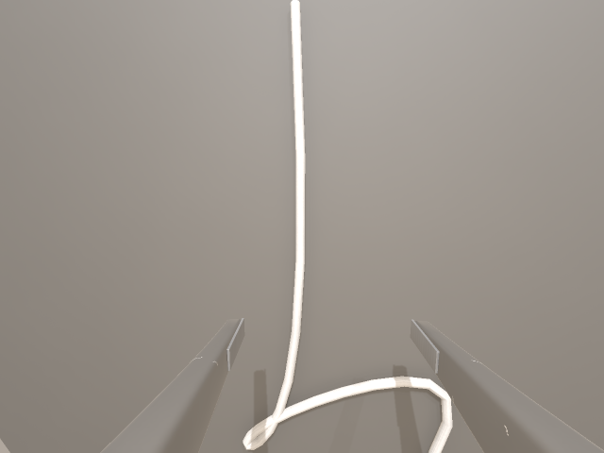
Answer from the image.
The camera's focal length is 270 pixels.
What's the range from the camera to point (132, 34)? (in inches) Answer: 6.6 in.
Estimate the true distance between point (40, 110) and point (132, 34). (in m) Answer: 0.081 m.
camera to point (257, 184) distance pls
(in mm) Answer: 165 mm.
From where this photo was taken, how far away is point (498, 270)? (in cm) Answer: 15.3 cm.
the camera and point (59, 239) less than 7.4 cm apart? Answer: No.
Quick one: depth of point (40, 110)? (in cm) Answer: 17.7 cm.
